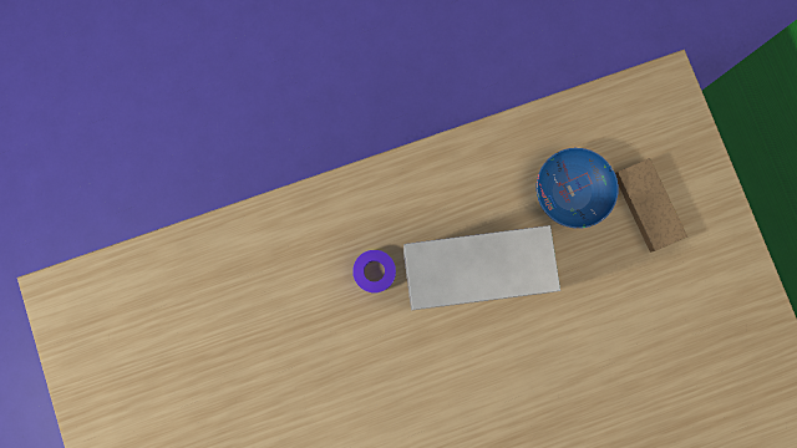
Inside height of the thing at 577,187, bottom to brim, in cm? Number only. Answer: 3
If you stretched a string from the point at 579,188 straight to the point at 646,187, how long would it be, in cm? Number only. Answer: 10
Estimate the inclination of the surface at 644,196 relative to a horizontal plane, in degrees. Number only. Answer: 0
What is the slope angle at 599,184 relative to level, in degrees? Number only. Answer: 36
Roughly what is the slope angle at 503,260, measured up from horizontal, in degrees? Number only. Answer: 0
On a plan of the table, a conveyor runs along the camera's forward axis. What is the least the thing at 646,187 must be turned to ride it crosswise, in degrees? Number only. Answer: 67
